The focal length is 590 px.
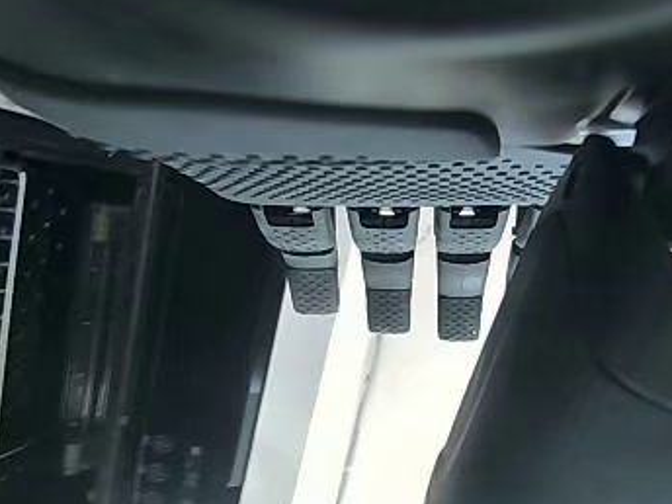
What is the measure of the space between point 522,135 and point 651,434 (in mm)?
36

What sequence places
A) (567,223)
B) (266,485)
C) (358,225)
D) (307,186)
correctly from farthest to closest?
(266,485)
(358,225)
(307,186)
(567,223)

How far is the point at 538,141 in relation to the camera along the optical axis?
66 millimetres

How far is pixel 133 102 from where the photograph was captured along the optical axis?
6.9 cm

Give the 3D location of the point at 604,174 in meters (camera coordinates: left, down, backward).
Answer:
(-0.027, -0.008, -0.058)

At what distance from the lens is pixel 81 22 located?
0.206 ft

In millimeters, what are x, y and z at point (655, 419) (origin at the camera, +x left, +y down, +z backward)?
(-33, 17, -57)

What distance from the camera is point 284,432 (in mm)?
428

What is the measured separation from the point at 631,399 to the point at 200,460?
0.464 meters

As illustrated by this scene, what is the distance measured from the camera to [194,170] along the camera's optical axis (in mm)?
97

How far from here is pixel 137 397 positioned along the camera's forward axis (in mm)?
480

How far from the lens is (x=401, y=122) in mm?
65

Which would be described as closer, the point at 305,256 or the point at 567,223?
the point at 567,223

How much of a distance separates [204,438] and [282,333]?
4.65 inches

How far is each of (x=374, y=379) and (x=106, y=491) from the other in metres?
0.295

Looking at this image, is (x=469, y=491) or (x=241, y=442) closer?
(x=469, y=491)

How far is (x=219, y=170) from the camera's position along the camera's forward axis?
0.321 ft

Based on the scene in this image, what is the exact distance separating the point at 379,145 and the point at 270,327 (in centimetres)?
39.5

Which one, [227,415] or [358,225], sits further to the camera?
[227,415]

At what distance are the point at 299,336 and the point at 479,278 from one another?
0.878 feet

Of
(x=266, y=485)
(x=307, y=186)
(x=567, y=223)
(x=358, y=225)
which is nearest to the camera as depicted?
(x=567, y=223)

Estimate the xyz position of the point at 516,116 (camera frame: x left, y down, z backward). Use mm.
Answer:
(-19, -14, -62)

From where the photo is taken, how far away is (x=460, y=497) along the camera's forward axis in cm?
7.4
